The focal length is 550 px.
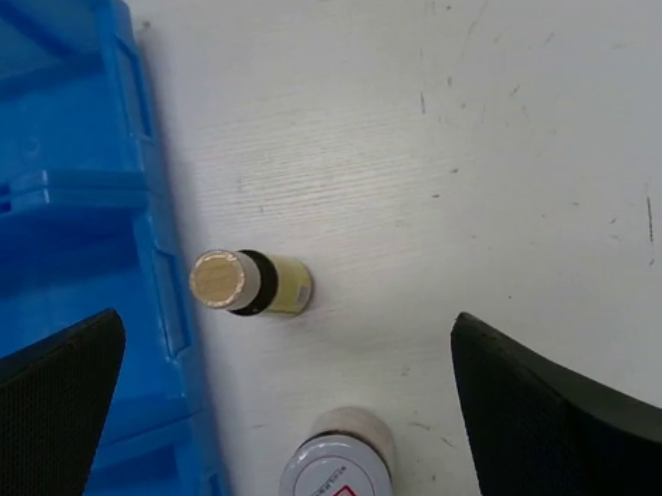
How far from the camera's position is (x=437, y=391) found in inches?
15.06

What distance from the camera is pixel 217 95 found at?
42.5 cm

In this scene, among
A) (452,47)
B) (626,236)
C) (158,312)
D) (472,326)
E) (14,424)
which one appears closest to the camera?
(14,424)

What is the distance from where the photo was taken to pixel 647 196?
0.380 metres

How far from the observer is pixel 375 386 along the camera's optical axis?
1.273 feet

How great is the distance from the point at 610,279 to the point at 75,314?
0.390 meters

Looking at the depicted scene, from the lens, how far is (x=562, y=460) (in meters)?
0.085

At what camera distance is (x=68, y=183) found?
324 millimetres

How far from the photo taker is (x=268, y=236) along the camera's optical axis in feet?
1.340

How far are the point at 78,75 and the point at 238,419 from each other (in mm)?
299

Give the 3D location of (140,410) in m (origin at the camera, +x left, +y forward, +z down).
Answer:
(0.118, 0.332, 0.100)

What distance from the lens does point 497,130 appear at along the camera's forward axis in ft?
1.300

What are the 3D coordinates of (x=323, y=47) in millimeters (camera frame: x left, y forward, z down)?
(6, 418, -151)

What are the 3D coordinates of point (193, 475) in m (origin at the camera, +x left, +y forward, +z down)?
(0.087, 0.340, 0.144)

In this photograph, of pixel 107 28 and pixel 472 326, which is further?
pixel 107 28

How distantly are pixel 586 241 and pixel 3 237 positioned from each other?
0.390 meters

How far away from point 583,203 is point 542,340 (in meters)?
0.098

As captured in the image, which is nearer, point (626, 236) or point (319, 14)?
point (626, 236)

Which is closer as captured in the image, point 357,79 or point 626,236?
point 626,236

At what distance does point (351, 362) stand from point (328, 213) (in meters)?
0.109

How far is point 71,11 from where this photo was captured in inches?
15.16

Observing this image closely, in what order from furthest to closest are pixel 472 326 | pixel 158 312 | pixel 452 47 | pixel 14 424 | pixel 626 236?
pixel 452 47
pixel 626 236
pixel 158 312
pixel 472 326
pixel 14 424

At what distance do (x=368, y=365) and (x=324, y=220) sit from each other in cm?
10.9
